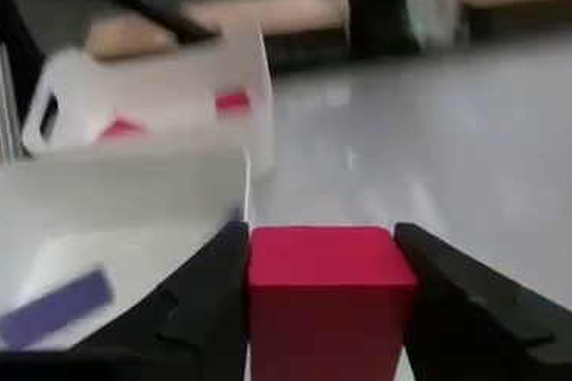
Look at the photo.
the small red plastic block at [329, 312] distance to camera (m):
0.086
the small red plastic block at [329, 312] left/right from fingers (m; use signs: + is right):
0.001
